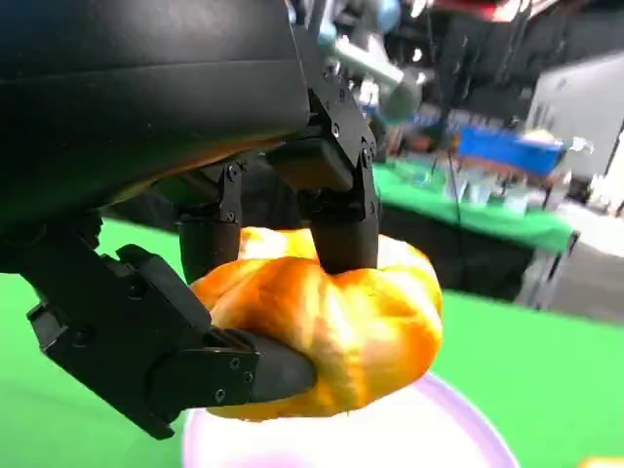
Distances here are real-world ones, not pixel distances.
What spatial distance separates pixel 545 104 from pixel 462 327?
125.4 centimetres

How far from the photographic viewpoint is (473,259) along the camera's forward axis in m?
0.914

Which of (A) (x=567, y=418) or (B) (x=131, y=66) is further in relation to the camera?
(A) (x=567, y=418)

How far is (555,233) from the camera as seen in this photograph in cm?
89.2

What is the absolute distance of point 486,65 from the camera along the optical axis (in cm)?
241.3

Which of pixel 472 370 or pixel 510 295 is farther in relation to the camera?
pixel 510 295

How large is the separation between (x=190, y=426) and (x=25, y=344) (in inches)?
6.41

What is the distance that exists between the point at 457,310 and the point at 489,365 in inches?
5.05

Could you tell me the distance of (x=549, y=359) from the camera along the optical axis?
417 mm

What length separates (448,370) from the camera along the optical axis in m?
0.359

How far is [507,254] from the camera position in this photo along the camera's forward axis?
0.910 m

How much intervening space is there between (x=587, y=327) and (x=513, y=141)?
55.0 cm

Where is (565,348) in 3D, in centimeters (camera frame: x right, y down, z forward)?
(29.3, 13.4, 45.0)

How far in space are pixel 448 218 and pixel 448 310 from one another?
436 mm

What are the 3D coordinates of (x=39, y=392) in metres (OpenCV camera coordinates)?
(-0.176, 0.100, 0.241)

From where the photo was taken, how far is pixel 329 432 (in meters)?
0.254

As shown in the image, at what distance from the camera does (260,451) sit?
0.228m

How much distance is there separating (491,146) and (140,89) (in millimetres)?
1012

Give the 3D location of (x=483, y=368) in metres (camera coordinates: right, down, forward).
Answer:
(0.163, 0.131, 0.375)

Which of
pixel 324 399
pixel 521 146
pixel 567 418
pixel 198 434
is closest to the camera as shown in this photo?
pixel 324 399

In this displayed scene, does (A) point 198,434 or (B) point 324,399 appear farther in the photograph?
(A) point 198,434

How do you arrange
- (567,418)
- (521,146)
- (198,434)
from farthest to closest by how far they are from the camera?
(521,146) → (567,418) → (198,434)

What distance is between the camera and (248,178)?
86.8 centimetres
